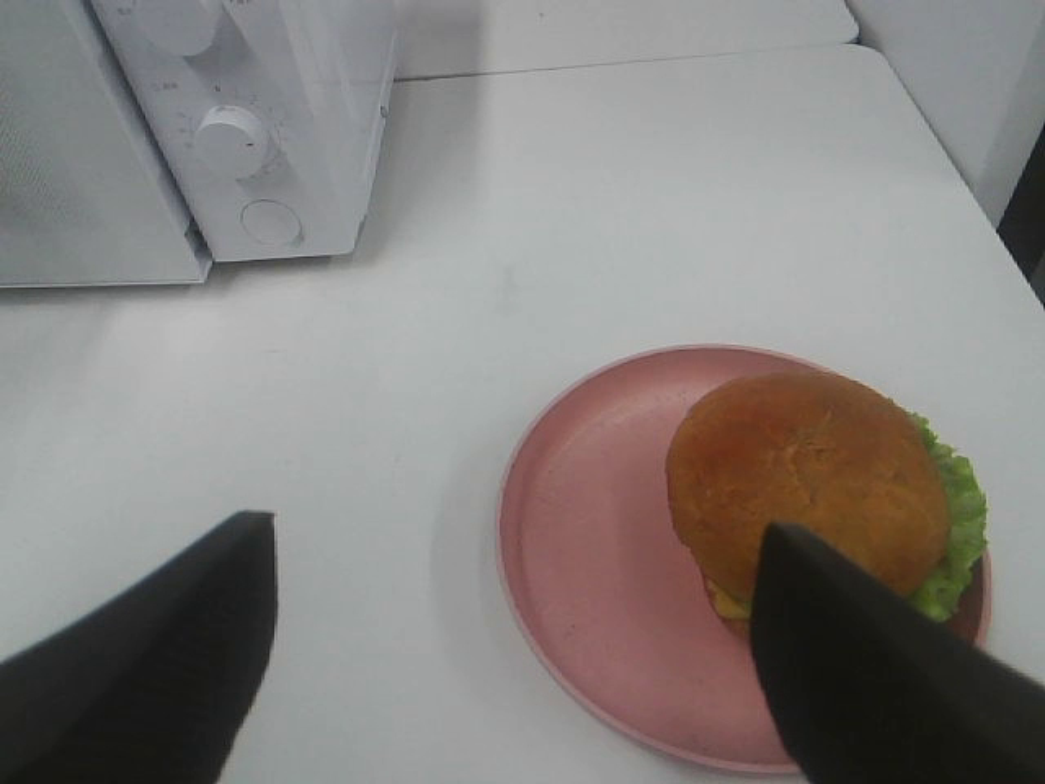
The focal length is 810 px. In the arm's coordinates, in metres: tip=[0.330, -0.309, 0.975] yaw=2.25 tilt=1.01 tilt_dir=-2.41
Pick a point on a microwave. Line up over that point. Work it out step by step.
Microwave: pixel (247, 131)
Where the gripper would land: below the picture
Gap right in the picture ≈ -0.156 m
Gap up in the picture ≈ 0.323 m
Picture right, in the arm's axes = (cos(yaw), sin(yaw)) = (cos(2.25), sin(2.25)) = (-0.628, 0.778)
Picture up, in the arm's axes = (-sin(yaw), cos(yaw)) = (-0.778, -0.628)
Move = gap right × picture right + gap up × picture up = -0.156 × (-0.628, 0.778) + 0.323 × (-0.778, -0.628) = (-0.153, -0.324) m
Target = tip + move = (0.330, -0.309) + (-0.153, -0.324) = (0.177, -0.633) m
Length of the move = √((-0.153)² + (-0.324)²) = 0.358 m
Lined up before moving (within 0.02 m)? 0.358 ≥ 0.02, so no
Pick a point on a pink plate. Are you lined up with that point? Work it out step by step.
Pink plate: pixel (586, 523)
Where the gripper would land: below the picture
Gap right in the picture ≈ 0.016 m
Gap up in the picture ≈ 0.119 m
Picture right, in the arm's axes = (cos(yaw), sin(yaw)) = (cos(2.25), sin(2.25)) = (-0.628, 0.778)
Picture up, in the arm's axes = (-sin(yaw), cos(yaw)) = (-0.778, -0.628)
Move = gap right × picture right + gap up × picture up = 0.016 × (-0.628, 0.778) + 0.119 × (-0.778, -0.628) = (-0.103, -0.062) m
Target = tip + move = (0.330, -0.309) + (-0.103, -0.062) = (0.227, -0.371) m
Length of the move = √((-0.103)² + (-0.062)²) = 0.120 m
Lined up (within 0.02 m)? 0.120 ≥ 0.02, so no
